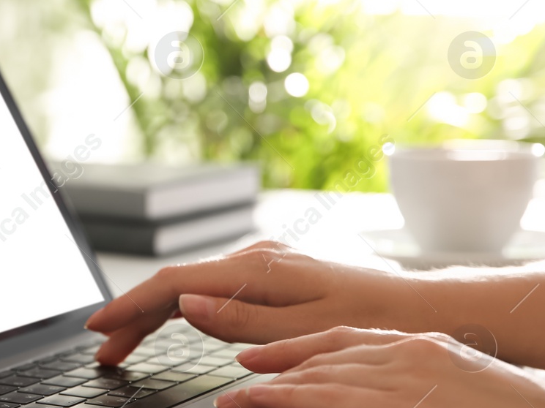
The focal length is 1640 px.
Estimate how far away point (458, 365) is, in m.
0.664
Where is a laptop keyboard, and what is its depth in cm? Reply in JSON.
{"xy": [48, 404], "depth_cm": 72.0}
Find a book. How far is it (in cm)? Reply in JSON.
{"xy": [159, 190], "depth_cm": 104.8}
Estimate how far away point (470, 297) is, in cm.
77.6
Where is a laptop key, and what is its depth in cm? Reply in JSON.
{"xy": [168, 398], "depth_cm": 72.7}
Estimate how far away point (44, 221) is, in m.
0.879
